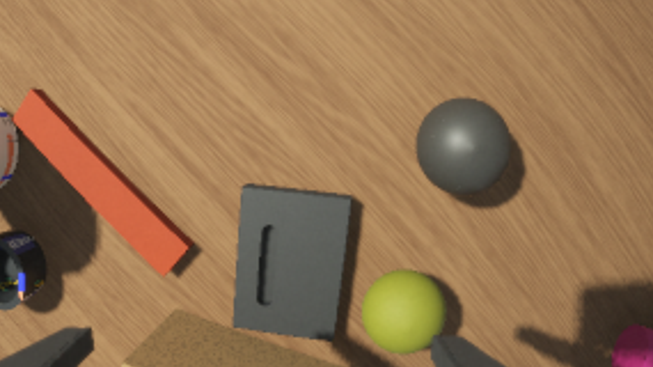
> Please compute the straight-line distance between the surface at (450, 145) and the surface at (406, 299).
7 centimeters
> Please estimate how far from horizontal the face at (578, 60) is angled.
0 degrees
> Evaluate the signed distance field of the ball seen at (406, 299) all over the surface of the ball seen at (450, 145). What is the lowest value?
4 centimeters
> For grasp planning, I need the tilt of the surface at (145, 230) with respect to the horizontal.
0 degrees
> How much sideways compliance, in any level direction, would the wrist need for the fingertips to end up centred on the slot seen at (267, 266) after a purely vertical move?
2 centimeters
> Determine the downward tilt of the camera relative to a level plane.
82 degrees
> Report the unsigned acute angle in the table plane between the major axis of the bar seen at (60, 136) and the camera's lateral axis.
43 degrees
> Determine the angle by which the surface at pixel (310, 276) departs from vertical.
90 degrees
